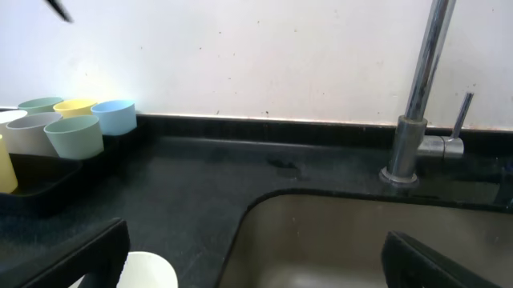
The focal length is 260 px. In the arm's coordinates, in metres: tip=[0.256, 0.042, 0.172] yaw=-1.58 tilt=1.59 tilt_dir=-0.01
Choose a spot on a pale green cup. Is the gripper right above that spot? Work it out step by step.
Pale green cup: pixel (74, 134)
Going straight down, the gripper lands: below the image
Gap right in the image ~ -0.287 m
Gap up in the image ~ 0.284 m
Image right, in the arm's axes = (cos(yaw), sin(yaw)) = (cos(-1.58), sin(-1.58)) = (-0.009, -1.000)
Image up, in the arm's axes = (-sin(yaw), cos(yaw)) = (1.000, -0.009)
Move = gap right * image right + gap up * image up = -0.287 * (-0.009, -1.000) + 0.284 * (1.000, -0.009) = (0.287, 0.284) m
Goal = tip + move = (0.256, 0.042) + (0.287, 0.284) = (0.543, 0.326) m
Length of the move = sqrt(0.287**2 + 0.284**2) = 0.404 m
Lined up (within 0.02 m)? 0.404 >= 0.02, so no
